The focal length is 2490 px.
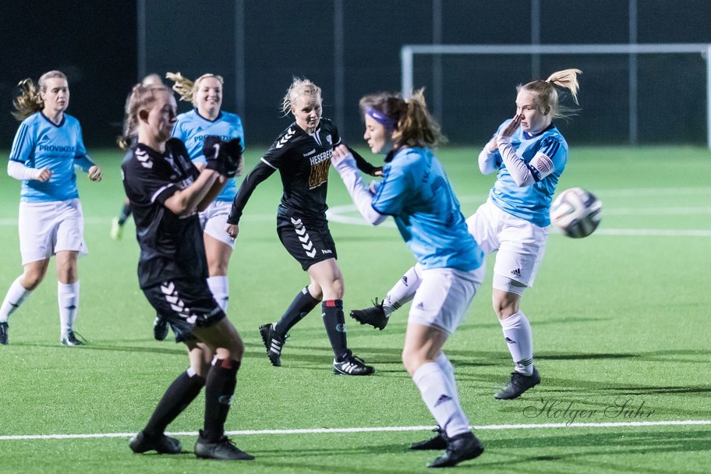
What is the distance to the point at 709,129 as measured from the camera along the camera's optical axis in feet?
230

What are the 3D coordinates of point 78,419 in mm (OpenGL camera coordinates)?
(-1513, -998, -13562)

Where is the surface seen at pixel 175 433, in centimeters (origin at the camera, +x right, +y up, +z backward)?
(-94, -103, -1299)

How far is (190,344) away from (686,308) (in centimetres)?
975

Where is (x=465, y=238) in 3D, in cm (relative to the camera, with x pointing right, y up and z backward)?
(52, -1, -1178)

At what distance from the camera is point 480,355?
1726 cm

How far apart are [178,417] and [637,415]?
2531mm

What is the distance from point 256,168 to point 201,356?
420cm

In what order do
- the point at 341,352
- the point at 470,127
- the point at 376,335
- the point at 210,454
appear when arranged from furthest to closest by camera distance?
the point at 470,127
the point at 376,335
the point at 341,352
the point at 210,454

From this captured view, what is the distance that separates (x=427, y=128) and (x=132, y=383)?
182 inches

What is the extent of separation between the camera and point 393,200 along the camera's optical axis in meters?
11.3

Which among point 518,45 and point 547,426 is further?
point 518,45

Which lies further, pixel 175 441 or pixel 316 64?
pixel 316 64

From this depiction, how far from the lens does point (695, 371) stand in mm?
16039

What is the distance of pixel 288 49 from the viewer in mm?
71959

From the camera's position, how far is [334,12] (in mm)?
72372

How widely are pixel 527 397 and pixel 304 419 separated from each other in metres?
1.67

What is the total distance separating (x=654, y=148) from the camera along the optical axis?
6956 cm

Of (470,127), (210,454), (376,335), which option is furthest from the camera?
(470,127)

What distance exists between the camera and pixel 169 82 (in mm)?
62991

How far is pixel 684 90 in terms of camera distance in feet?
231

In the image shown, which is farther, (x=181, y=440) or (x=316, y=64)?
(x=316, y=64)

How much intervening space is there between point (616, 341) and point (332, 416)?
4949 millimetres
